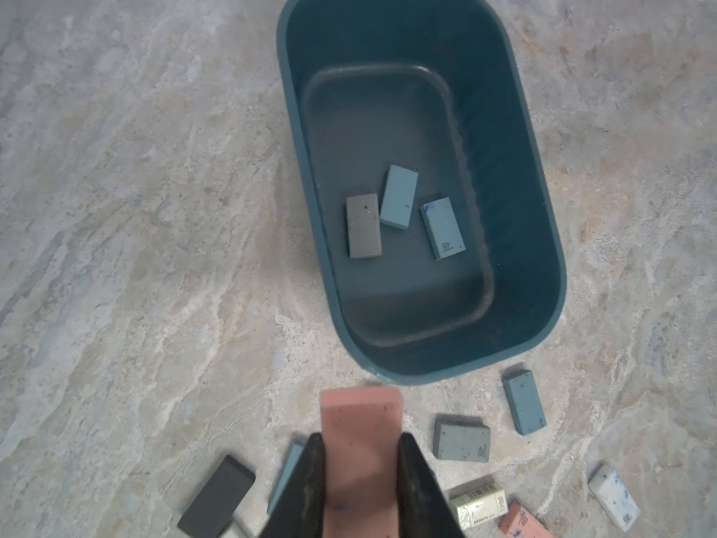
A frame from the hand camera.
Operator: Which of these is closer to the viewer: the pink rectangular rubber eraser @ (358, 419) or the dark teal-blue plastic storage box?
(1) the dark teal-blue plastic storage box
(2) the pink rectangular rubber eraser
Robot: 2
Operator: Where along the depth axis is the white wrapped eraser @ (478, 505), counting from the camera?
(1) 9.0 inches
(2) 14.3 inches
(3) 22.8 inches
(4) 5.7 inches
Robot: 1
Operator: Quick check: how far is the grey eraser @ (461, 438) from the white wrapped eraser @ (478, 505)?
(1) 1.0 inches
(2) 1.9 inches
(3) 0.6 inches
(4) 3.3 inches
Robot: 2
